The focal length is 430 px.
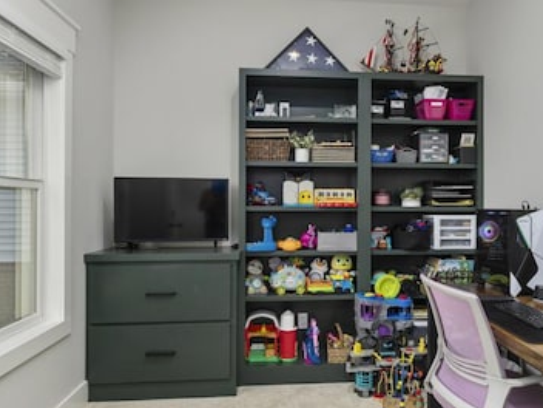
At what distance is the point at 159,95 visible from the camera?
3351mm

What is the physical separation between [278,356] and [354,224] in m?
1.10

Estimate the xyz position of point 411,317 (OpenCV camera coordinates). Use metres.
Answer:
(0.96, 0.77, 2.85)

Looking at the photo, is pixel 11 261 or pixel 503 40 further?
pixel 503 40

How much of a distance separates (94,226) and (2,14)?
4.59 feet

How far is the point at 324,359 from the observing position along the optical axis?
3021 mm

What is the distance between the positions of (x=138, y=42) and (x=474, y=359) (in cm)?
305

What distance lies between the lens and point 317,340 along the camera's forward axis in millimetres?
3048

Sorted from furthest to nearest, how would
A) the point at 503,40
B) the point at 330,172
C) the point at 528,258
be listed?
1. the point at 330,172
2. the point at 503,40
3. the point at 528,258

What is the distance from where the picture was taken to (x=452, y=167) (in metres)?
3.03

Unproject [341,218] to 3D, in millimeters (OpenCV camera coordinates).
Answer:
(567, 118, 3363)

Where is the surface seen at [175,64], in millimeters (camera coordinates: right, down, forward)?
(-696, -1040, 3351)

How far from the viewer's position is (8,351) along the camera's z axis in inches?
80.4

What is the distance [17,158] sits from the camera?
2.36 meters

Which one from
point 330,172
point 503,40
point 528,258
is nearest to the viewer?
point 528,258

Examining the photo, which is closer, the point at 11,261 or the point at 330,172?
the point at 11,261

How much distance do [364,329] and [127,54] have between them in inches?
103

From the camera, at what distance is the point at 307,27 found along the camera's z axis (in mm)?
3307

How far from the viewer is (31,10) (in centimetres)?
221

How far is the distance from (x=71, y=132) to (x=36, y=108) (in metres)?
0.20

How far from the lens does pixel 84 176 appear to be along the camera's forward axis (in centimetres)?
284

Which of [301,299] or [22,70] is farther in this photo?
[301,299]

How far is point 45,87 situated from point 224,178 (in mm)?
1236
